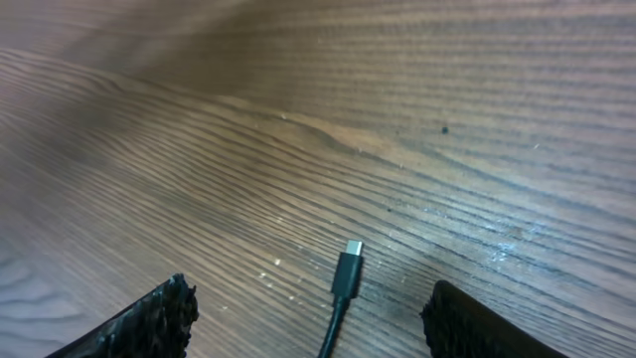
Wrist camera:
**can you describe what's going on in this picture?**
a black cable with a metal-tipped connector lies on a brown wooden surface with visible grain. two dark gripper fingers reach in from the bottom edge, one on each side of the cable. there are also a few tiny specks scattered on the wood.

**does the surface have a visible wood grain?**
yes, you can see wavy grain lines running across it.

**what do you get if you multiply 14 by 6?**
84

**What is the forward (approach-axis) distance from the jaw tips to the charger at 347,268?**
Approx. 5.2 cm.

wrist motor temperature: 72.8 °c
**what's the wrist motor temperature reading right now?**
72.8 °c

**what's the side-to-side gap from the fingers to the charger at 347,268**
1.5 cm right.

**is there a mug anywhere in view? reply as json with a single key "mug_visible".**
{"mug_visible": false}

